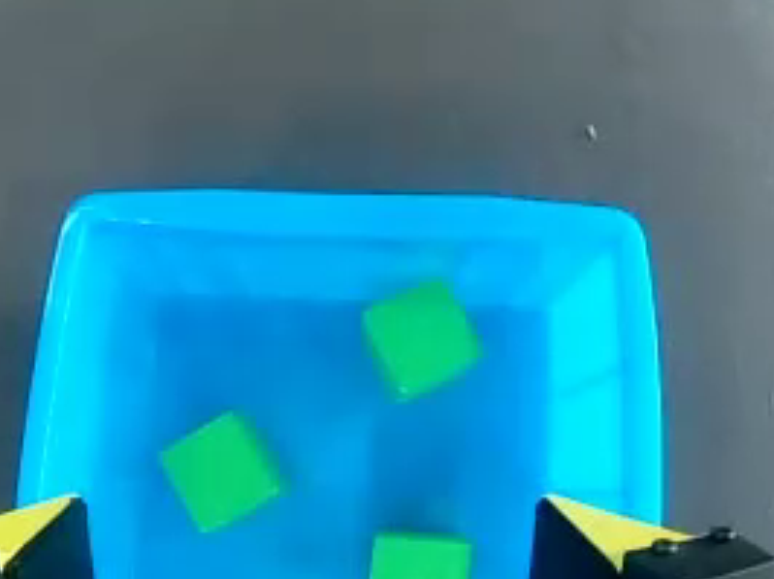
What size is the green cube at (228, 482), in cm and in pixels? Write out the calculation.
True size ≈ 3.1 cm
Opposite edges: (198, 432), (247, 514)
Size in pixels = √((247 - 198)² + (514 - 432)²) = 96 px
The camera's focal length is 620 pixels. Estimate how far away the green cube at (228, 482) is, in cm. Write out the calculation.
Distance = focal length · true size / size in pixels = 620 · 3.1 / 96 = 20.0 cm
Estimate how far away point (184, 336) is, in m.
0.228
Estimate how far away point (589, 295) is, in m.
0.182
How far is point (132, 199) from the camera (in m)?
0.168
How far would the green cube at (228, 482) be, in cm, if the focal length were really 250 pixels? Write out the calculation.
Distance = focal length · true size / size in pixels = 250 · 3.1 / 96 = 8.1 cm
